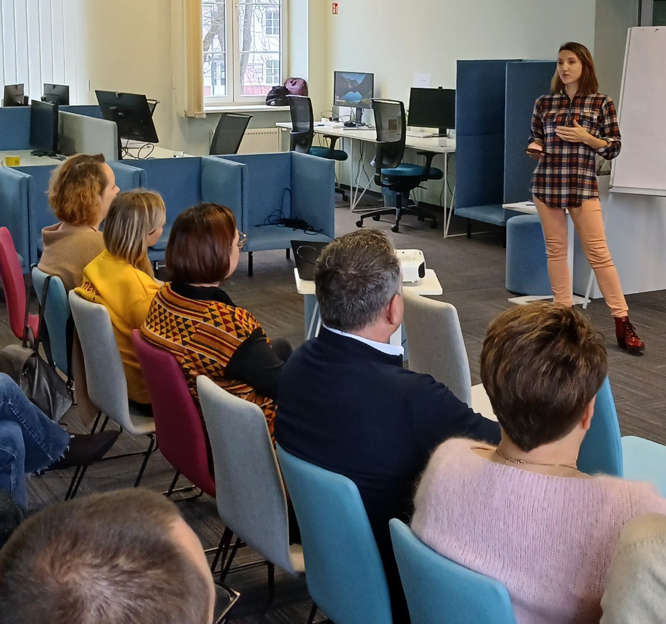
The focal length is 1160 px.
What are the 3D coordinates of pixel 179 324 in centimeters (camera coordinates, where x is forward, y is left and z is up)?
(312, 41, -4)

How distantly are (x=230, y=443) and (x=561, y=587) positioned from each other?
1.04 meters

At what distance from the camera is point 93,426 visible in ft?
13.3

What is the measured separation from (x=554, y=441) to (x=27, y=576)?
3.53 feet

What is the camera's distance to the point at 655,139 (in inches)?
269

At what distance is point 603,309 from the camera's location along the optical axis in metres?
6.91

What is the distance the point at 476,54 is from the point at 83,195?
6009mm

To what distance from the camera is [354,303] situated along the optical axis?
246cm

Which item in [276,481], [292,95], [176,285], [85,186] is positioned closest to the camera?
[276,481]

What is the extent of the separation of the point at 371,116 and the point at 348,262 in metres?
8.86

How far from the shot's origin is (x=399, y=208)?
9.77 metres

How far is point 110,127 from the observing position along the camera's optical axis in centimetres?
783

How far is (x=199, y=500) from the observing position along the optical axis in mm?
4009

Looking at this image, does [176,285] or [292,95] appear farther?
[292,95]

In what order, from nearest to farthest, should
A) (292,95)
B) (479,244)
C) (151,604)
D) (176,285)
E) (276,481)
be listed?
(151,604) < (276,481) < (176,285) < (479,244) < (292,95)

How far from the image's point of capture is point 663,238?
23.9 ft

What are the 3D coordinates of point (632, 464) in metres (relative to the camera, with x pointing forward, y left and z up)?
(2.83, -0.74, -0.38)

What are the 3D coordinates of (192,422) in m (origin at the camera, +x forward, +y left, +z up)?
(3.00, 0.36, -0.29)

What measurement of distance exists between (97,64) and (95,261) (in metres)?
7.93

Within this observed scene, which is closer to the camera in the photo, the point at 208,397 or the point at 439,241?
the point at 208,397

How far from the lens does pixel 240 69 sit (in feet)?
39.7

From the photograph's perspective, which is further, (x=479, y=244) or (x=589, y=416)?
(x=479, y=244)

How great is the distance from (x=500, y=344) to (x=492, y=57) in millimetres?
8050
